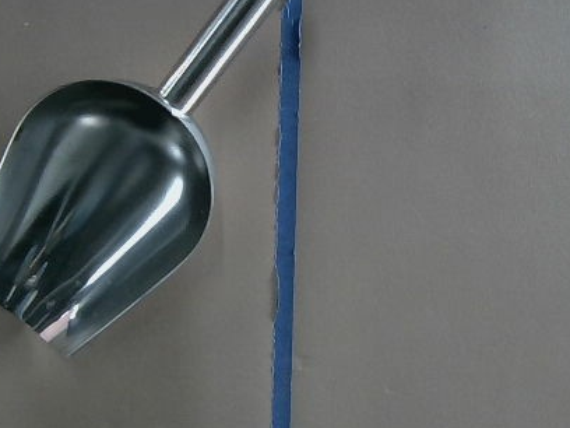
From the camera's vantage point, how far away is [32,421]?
352 millimetres

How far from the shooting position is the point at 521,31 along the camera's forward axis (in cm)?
31.9

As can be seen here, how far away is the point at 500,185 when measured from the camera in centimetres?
33.1

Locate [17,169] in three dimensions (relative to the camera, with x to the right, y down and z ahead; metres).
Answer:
(-0.125, -0.021, 0.298)

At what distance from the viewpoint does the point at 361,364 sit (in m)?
0.346

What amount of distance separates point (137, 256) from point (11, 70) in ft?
0.378

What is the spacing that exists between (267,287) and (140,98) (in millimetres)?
120

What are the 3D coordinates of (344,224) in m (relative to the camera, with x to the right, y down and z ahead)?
(0.031, 0.005, 0.334)

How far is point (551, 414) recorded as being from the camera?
1.151 ft

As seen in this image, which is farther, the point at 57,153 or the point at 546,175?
the point at 546,175

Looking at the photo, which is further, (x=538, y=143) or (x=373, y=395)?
(x=373, y=395)

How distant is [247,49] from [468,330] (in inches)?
7.31

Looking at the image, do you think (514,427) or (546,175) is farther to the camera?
(514,427)

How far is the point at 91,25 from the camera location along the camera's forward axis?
0.318 meters

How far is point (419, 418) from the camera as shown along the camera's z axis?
351 millimetres

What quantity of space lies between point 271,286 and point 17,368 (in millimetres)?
145

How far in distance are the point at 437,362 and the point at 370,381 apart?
0.037m

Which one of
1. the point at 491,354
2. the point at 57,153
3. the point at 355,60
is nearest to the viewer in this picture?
the point at 57,153

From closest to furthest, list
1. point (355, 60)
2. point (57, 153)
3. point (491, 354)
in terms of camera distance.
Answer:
point (57, 153)
point (355, 60)
point (491, 354)

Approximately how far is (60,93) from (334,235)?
0.494 ft

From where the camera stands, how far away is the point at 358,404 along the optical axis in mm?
350

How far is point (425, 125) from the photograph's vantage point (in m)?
0.326

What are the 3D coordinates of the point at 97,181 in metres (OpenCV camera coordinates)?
(-0.087, -0.015, 0.297)
